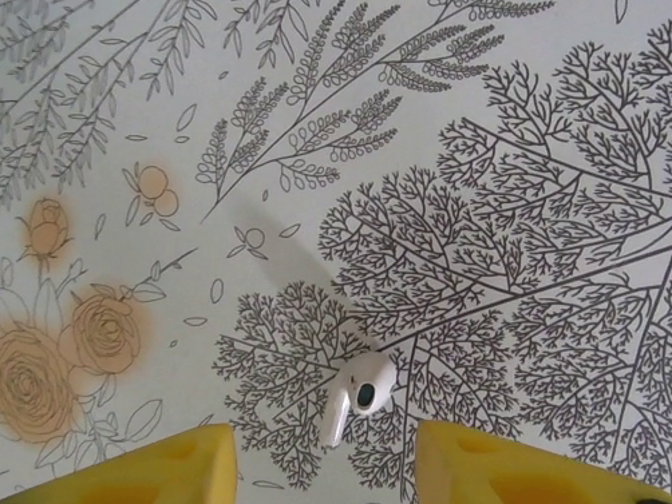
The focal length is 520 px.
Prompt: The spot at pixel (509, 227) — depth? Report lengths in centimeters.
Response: 12.6 cm

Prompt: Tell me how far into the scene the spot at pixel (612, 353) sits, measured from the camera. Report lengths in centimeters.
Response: 12.3 cm

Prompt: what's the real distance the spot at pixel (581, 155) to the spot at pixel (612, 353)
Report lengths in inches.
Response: 1.8 in

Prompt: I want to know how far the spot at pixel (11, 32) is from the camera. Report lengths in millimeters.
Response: 162 mm

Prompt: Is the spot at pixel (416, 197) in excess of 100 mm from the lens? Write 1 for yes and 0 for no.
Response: 1

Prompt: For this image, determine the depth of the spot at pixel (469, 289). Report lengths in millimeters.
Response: 131 mm

